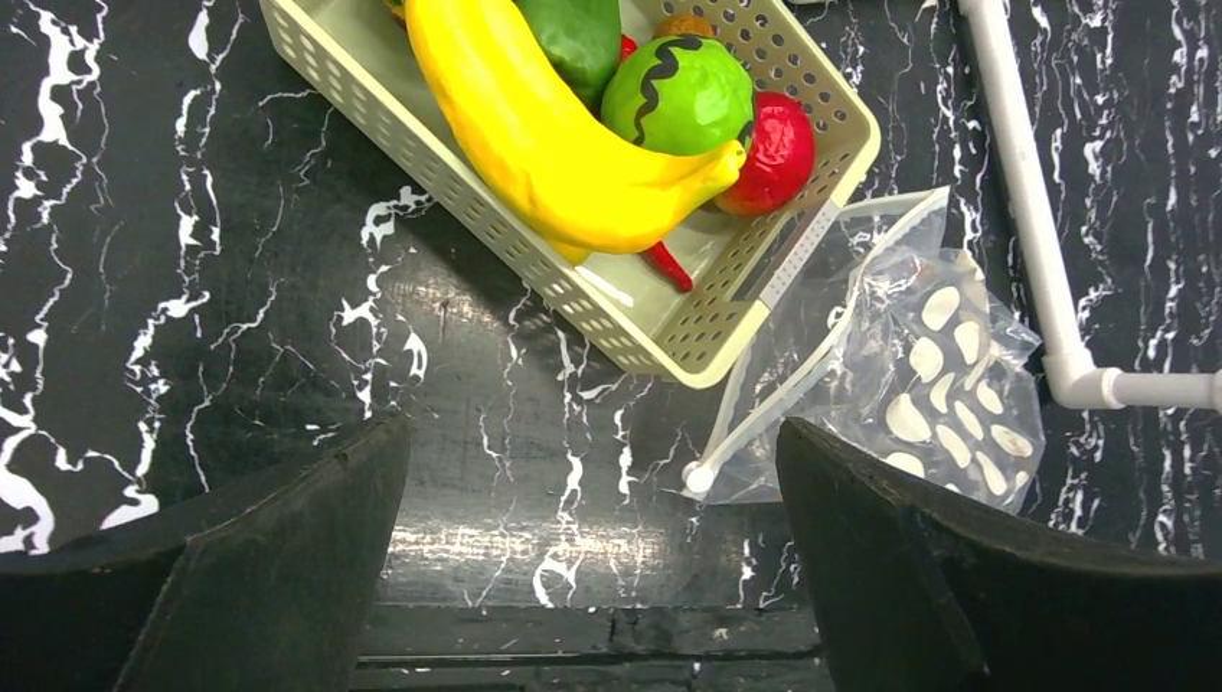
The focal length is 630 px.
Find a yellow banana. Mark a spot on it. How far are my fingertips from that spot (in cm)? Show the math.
Where the fingertips would meet: at (589, 426), depth ≈ 14.9 cm
Yellow banana: at (600, 193), depth ≈ 26.1 cm
Forward = object depth − fingertip depth = 26.1 − 14.9 = 11.2 cm
Right of the fingertips ≈ 0.3 cm
Down from the fingertips ≈ -8.4 cm
Distance = √(forward² + right² + down²) = √(11.2² + 0.3² + (-8.4)²) = 14.0 cm
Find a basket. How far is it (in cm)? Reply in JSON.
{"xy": [650, 313], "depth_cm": 39.8}
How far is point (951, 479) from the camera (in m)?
0.355
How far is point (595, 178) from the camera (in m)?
0.265
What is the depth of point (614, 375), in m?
0.389
